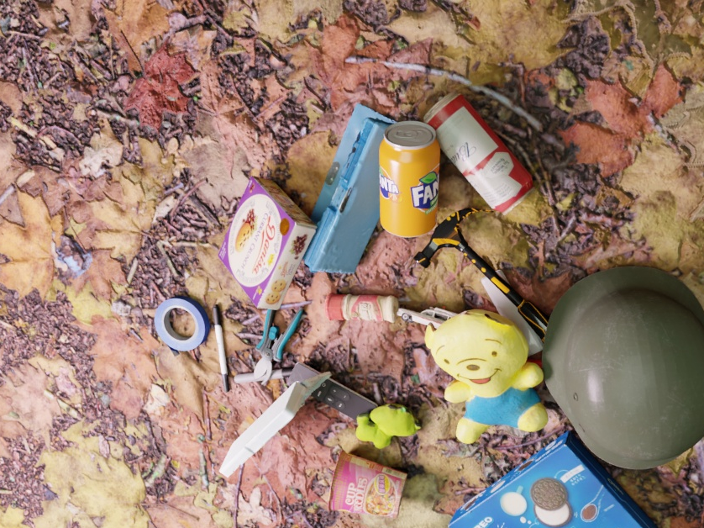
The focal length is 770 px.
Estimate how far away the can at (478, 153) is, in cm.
102.1
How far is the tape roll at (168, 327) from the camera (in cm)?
127.5
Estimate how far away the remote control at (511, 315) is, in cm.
109.2
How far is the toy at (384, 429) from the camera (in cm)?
119.1
